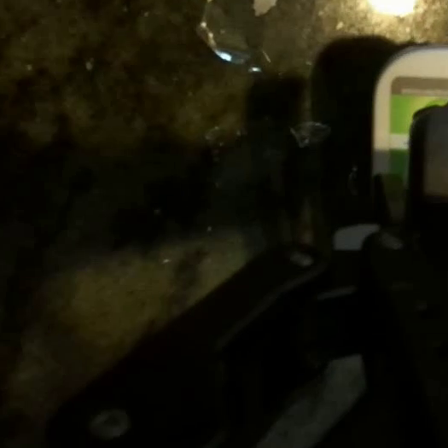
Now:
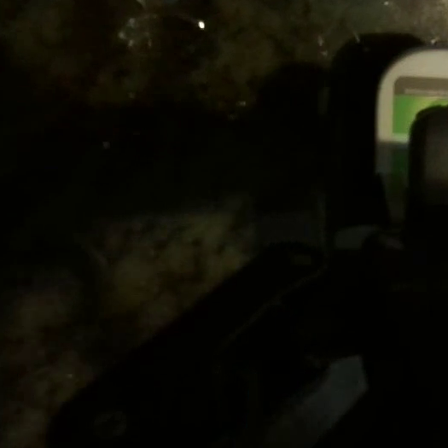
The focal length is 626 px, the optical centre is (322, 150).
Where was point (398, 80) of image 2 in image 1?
moved
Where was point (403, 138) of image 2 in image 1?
moved
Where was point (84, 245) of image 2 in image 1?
out of view
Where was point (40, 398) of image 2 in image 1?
out of view
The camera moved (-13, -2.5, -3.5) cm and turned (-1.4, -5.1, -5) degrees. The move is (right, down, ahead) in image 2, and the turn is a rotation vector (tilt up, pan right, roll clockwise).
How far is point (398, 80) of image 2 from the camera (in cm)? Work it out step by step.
Match in image 1: it moved, so can't triangulate
Depth by eye ≈ 16.9 cm
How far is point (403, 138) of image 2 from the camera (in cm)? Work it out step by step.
Match in image 1: it moved, so can't triangulate
Depth by eye ≈ 17.0 cm
